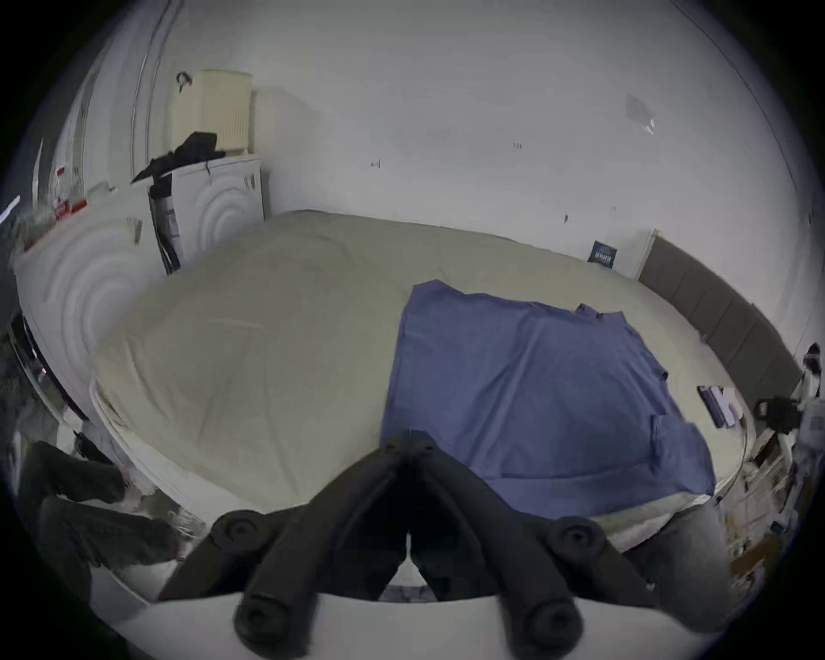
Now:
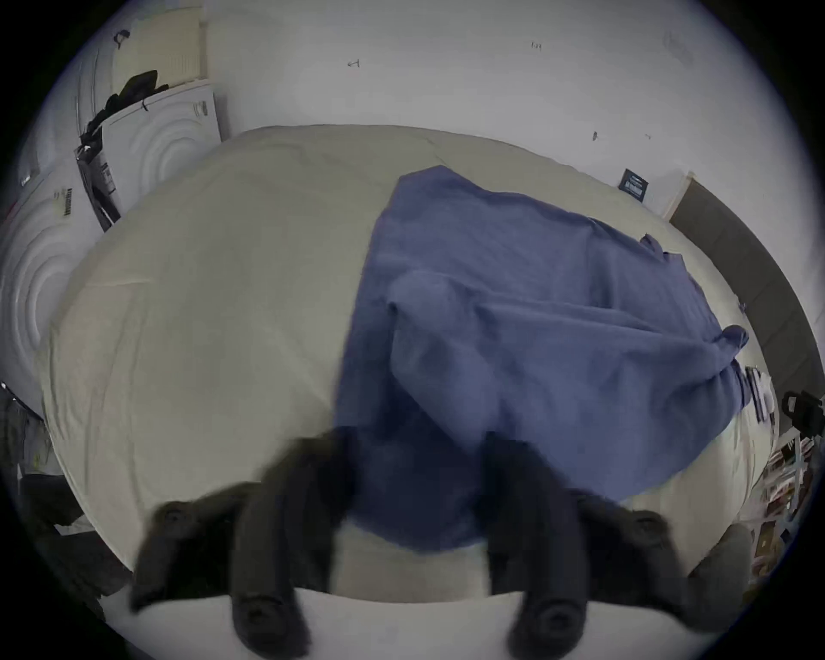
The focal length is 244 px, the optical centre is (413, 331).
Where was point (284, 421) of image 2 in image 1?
[371, 396]
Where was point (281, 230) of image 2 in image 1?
[353, 315]
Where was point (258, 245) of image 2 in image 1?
[341, 322]
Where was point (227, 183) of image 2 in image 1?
[297, 269]
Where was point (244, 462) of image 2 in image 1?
[353, 412]
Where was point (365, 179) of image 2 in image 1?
[394, 284]
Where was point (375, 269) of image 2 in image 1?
[405, 341]
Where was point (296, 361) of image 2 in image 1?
[374, 376]
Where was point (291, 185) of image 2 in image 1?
[349, 284]
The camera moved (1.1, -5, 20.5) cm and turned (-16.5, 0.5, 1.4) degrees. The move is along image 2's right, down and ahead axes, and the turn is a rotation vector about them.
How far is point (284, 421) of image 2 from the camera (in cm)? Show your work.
Match in image 1: (371, 396)
Lens distortion: too large to triangulate
Depth ≈ 10.9 cm
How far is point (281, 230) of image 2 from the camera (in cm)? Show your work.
Match in image 1: (353, 315)
Lens distortion: too large to triangulate
Depth ≈ 19.6 cm
